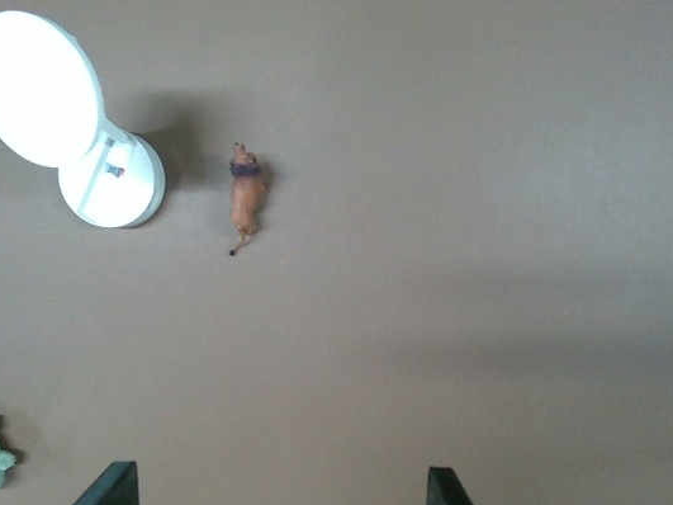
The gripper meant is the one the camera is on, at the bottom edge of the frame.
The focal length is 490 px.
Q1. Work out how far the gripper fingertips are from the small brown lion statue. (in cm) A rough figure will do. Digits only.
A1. 44

